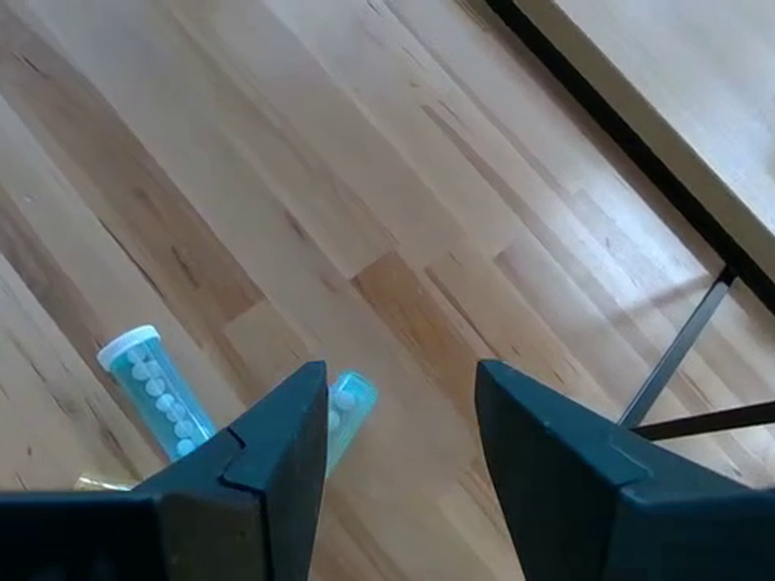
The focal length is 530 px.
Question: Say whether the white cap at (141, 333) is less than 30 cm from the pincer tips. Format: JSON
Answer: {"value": true}

